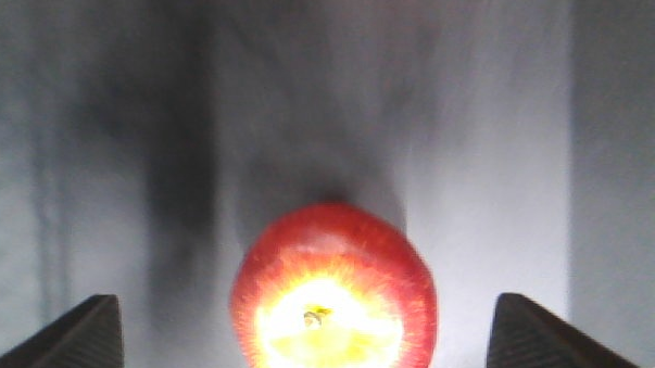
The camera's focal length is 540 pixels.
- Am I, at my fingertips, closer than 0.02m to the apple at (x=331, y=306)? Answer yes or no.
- No
